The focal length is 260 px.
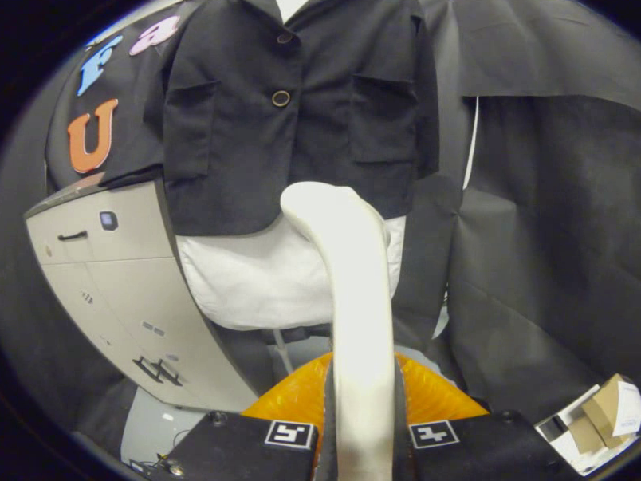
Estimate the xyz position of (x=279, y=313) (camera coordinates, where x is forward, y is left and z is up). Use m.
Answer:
(0.377, 0.066, -0.125)

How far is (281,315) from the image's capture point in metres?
0.38

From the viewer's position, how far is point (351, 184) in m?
0.32

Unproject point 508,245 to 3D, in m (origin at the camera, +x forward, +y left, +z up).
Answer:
(0.698, -0.626, -0.011)

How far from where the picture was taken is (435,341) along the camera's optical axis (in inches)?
44.82

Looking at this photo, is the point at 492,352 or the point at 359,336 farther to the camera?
the point at 492,352

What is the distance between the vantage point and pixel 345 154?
12.27 inches

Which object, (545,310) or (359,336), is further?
(545,310)

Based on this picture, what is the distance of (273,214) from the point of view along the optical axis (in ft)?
1.04

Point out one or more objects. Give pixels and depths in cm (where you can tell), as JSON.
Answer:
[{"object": "garment steamer", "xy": [349, 297]}, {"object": "white garment", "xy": [265, 277], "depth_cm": 35.3}, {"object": "black jacket", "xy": [297, 98], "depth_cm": 27.8}, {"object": "grey cabinet", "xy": [122, 297]}]

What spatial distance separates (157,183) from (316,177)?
241 millimetres

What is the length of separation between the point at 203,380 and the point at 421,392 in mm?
784

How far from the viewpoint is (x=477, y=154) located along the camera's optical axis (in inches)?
29.89

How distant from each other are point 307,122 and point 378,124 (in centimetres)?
9.3

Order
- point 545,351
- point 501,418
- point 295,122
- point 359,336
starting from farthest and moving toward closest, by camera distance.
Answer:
point 545,351 → point 295,122 → point 359,336 → point 501,418

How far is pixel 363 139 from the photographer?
30.6 cm

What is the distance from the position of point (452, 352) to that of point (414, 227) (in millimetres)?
744

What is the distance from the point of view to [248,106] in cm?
27.7
